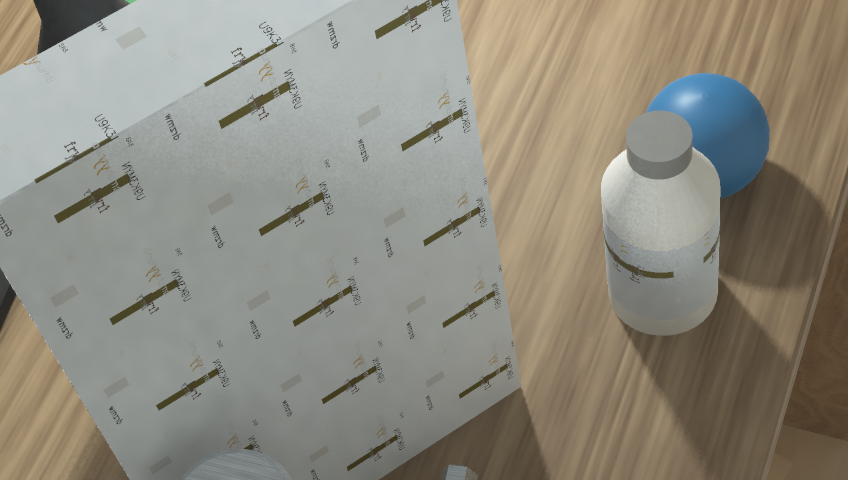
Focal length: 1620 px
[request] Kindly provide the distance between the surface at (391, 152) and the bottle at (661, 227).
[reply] about 175 millimetres
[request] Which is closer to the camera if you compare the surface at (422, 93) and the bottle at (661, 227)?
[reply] the surface at (422, 93)
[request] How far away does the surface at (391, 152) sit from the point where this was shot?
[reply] about 628 millimetres
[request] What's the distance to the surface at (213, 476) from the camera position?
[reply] about 656 millimetres
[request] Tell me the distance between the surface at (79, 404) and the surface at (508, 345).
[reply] about 232 millimetres
